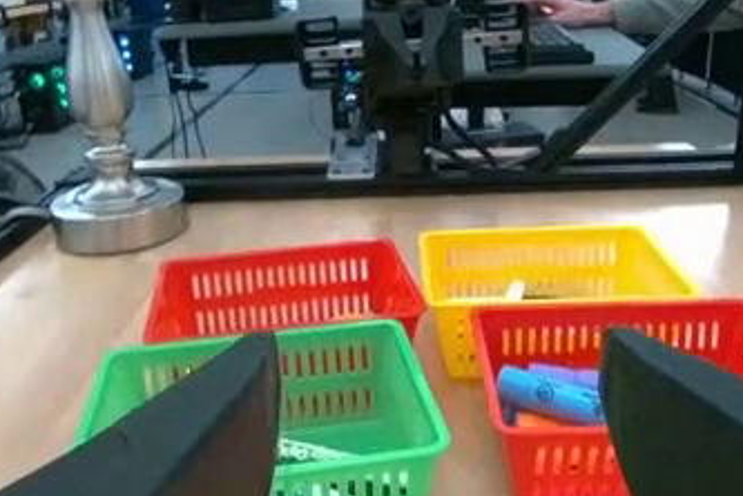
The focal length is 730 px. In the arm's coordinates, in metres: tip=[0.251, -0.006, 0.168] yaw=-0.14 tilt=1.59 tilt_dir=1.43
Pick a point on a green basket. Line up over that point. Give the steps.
Green basket: at (355, 401)
Spot straight below the gripper: below the picture
Error right in the picture ≈ -0.023 m
Error up in the picture ≈ 0.229 m
Picture right, in the arm's axes = (cos(yaw), sin(yaw)) = (cos(-0.14), sin(-0.14)) = (0.990, -0.140)
Picture up, in the arm's axes = (-sin(yaw), cos(yaw)) = (0.140, 0.990)
Move = error right · picture right + error up · picture up = -0.023 · (0.990, -0.140) + 0.229 · (0.140, 0.990) = (0.009, 0.230) m
Target = tip + move = (0.251, -0.006) + (0.009, 0.230) = (0.260, 0.224) m
Distance to move = √(0.009² + 0.230²) = 0.230 m
Lined up before moving (within 0.02 m)? 0.230 ≥ 0.02, so no
